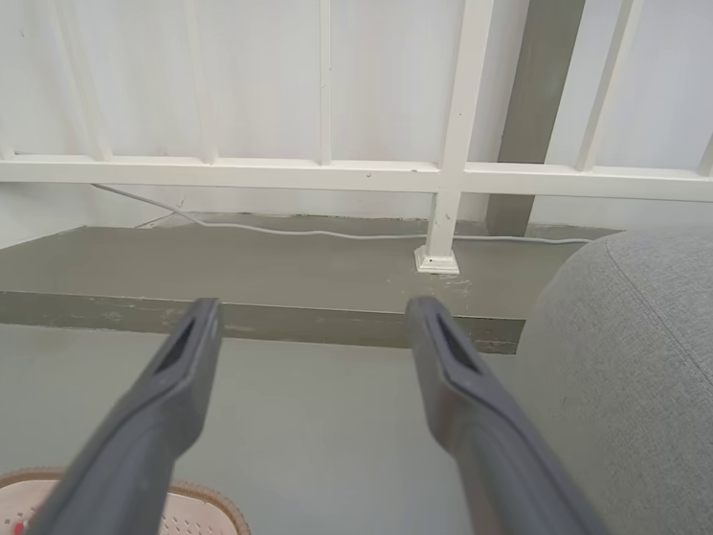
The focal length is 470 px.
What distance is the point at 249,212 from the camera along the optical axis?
3.447 ft

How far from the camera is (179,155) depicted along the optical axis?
39.87 inches

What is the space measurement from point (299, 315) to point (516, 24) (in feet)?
2.19

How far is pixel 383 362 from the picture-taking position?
0.76 meters

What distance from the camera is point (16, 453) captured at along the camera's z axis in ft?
1.88

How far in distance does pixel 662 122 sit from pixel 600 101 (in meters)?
0.19

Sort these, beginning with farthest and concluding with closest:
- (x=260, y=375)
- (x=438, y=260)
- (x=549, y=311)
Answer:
(x=438, y=260) → (x=260, y=375) → (x=549, y=311)

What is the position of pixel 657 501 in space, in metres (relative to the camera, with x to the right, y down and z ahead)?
(0.185, 0.144, 0.304)

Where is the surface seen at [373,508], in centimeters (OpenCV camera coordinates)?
(2.0, 28.4, 55.2)

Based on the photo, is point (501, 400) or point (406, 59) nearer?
point (501, 400)

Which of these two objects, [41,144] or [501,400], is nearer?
[501,400]

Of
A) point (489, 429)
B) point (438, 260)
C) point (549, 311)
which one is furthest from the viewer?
point (438, 260)

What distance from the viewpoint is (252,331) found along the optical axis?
78.1 centimetres

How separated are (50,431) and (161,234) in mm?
455

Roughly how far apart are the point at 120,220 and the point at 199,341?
41.18 inches

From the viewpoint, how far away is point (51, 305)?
0.77 metres

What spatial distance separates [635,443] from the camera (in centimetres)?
33.6

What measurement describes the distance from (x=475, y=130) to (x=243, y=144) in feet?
1.60

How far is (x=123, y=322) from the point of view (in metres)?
0.78

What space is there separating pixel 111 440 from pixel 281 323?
2.337ft

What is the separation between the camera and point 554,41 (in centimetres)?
85.0

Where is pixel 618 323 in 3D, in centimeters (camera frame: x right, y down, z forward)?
(20.4, 4.4, 39.1)
